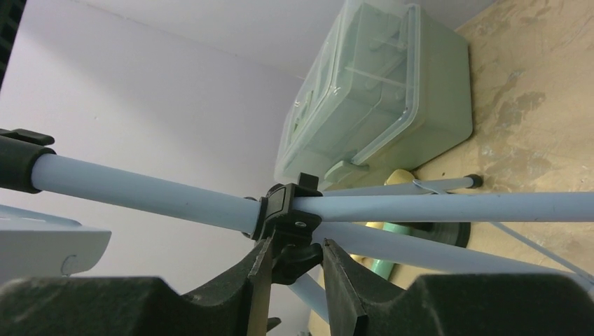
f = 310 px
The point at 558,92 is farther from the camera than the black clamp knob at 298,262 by seventeen centimetres.
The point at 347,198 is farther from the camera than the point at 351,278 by seven centimetres.
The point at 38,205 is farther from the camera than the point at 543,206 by sixty-two centimetres.
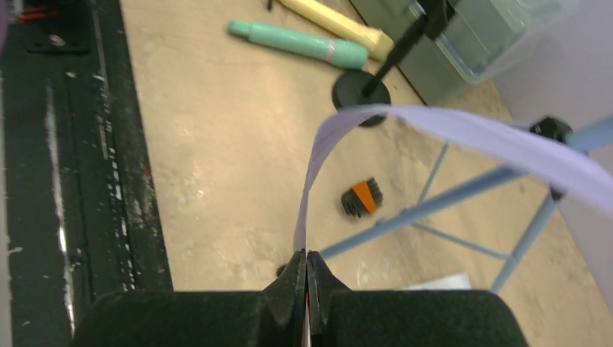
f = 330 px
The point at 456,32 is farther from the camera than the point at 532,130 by twenty-two centimetres.
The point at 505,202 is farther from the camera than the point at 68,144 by nineteen centimetres.
